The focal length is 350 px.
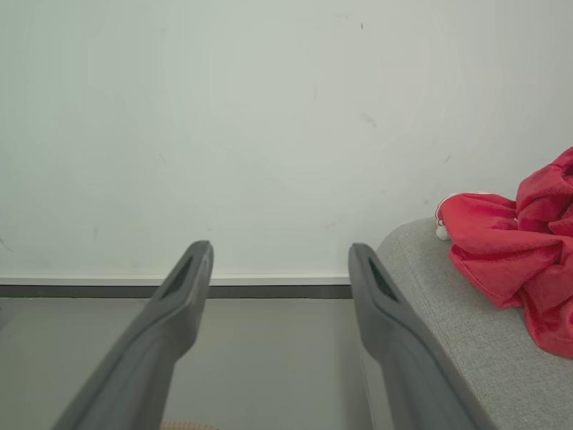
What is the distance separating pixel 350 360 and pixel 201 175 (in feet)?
1.632

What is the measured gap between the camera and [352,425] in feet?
1.867

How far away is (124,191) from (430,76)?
673 mm

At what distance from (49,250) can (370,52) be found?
87.2 centimetres

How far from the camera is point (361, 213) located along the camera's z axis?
0.764 metres

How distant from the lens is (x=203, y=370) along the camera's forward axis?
2.251ft

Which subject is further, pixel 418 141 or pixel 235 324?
pixel 235 324

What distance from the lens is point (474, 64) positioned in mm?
624

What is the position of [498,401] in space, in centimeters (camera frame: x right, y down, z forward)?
(15.5, 13.7, 24.2)

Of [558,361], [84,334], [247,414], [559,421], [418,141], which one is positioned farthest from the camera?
[84,334]

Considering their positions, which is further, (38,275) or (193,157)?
(38,275)

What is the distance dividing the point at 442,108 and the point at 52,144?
2.641 feet

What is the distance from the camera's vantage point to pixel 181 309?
8.5 centimetres

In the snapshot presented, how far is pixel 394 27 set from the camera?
0.610 metres

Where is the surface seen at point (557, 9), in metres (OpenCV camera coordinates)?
(0.461, -0.350, 0.578)

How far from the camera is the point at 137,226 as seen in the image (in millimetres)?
814

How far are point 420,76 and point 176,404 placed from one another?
2.463 feet

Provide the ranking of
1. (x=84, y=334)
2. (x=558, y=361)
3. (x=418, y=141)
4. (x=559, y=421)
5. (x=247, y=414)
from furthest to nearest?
1. (x=84, y=334)
2. (x=418, y=141)
3. (x=247, y=414)
4. (x=558, y=361)
5. (x=559, y=421)

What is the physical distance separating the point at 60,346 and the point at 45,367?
62 mm

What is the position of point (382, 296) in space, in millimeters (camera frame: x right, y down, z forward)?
(24, 20, 86)

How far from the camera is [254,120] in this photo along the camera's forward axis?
2.280ft

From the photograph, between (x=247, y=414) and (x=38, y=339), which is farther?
(x=38, y=339)

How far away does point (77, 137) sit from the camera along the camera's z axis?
73.0 centimetres
